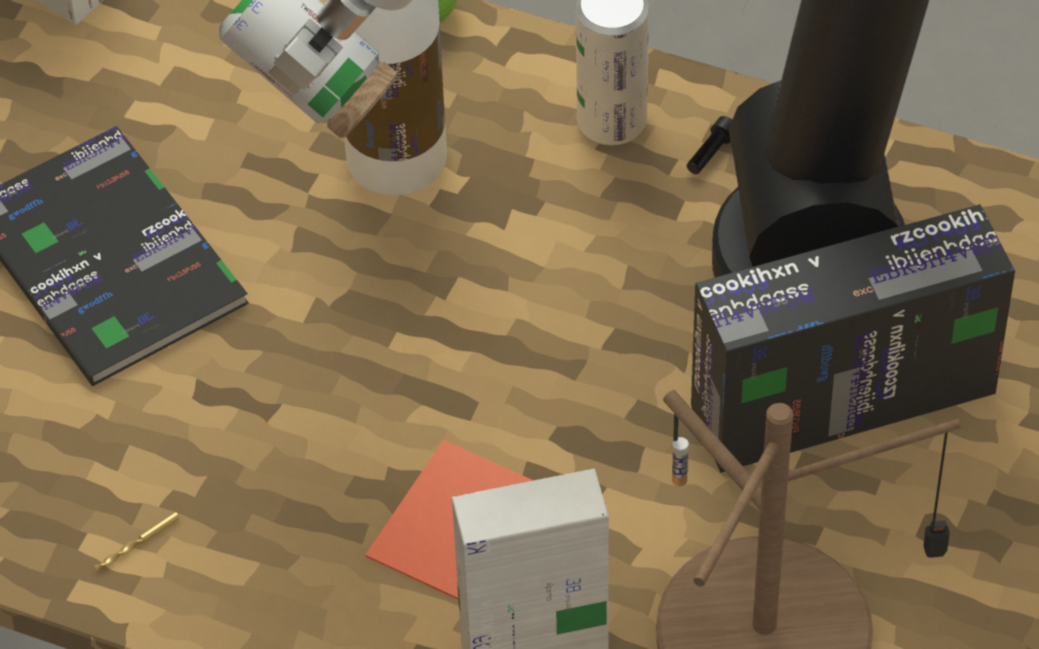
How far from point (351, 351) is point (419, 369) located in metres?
0.052

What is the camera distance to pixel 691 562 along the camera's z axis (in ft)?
7.758

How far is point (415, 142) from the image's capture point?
8.314ft

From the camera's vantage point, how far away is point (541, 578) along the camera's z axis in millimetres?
2232

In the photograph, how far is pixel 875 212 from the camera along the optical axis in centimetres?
239.3

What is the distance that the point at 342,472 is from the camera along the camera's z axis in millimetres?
2431

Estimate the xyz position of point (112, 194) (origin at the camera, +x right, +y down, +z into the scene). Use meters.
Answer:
(-0.303, -0.097, 2.568)

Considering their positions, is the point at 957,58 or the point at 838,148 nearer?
the point at 838,148

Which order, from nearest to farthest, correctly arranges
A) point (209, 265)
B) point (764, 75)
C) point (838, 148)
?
1. point (838, 148)
2. point (209, 265)
3. point (764, 75)

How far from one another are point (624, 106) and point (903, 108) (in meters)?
1.205

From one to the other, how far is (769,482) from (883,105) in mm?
305

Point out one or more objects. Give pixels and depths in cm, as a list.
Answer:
- jar (338, 81): 226.6 cm
- box (853, 333): 233.9 cm

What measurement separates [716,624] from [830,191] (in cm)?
31.1

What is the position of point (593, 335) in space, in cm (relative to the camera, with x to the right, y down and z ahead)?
(5.4, 0.8, 249.8)

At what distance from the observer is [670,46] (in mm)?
3776

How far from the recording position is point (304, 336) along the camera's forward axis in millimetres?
2502

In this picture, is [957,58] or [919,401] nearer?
[919,401]

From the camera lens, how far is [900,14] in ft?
7.401
